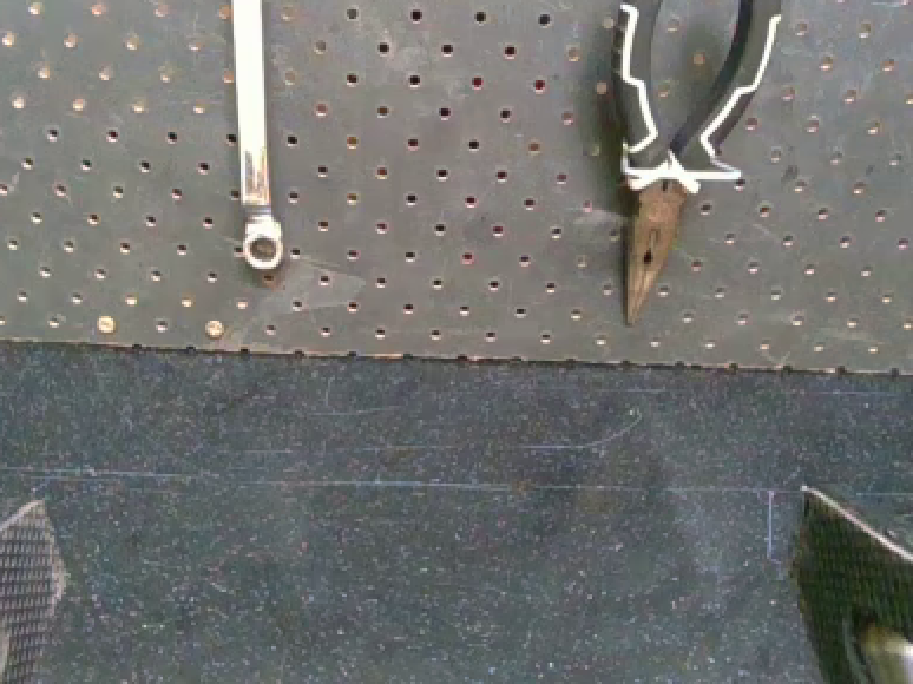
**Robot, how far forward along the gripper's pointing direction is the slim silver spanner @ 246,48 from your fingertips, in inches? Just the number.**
9

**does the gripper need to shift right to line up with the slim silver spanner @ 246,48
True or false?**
False.

